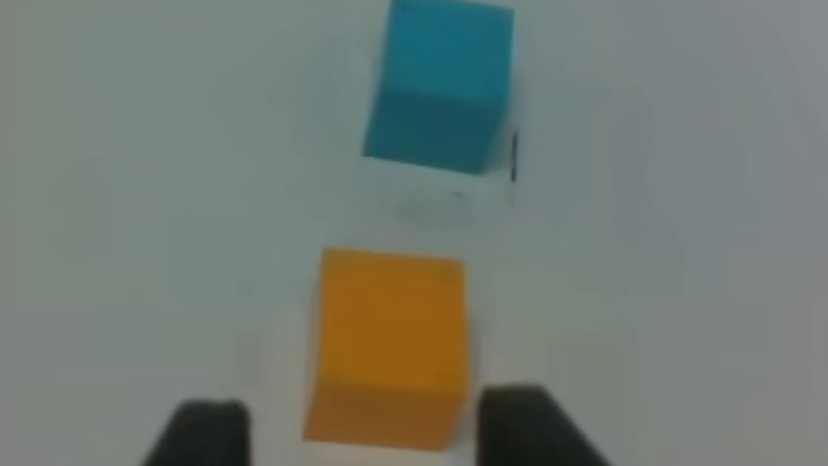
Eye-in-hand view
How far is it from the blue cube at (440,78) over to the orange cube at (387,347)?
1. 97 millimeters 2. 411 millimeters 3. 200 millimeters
1
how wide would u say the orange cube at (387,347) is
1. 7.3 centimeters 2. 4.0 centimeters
2
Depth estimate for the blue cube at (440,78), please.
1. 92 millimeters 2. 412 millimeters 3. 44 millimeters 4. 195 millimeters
2
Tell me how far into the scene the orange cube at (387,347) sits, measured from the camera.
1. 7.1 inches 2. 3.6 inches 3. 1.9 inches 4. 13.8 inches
4
